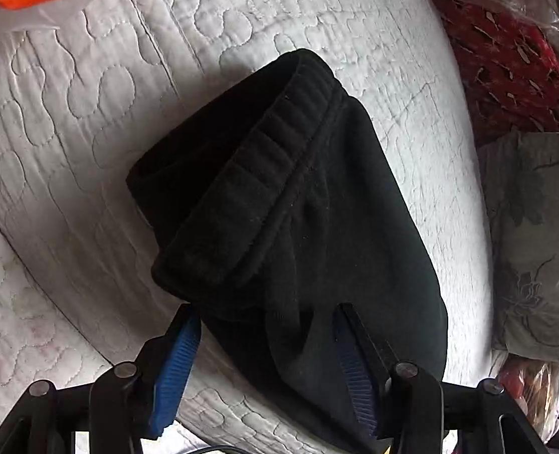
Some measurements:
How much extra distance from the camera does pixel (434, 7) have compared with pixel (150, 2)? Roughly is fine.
0.28 m
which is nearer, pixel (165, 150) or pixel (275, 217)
Pixel (275, 217)
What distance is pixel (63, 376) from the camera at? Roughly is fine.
0.12 m
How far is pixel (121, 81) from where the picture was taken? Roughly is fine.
0.11 m
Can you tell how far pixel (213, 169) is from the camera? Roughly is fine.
0.11 m
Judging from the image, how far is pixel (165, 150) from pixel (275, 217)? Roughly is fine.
0.06 m
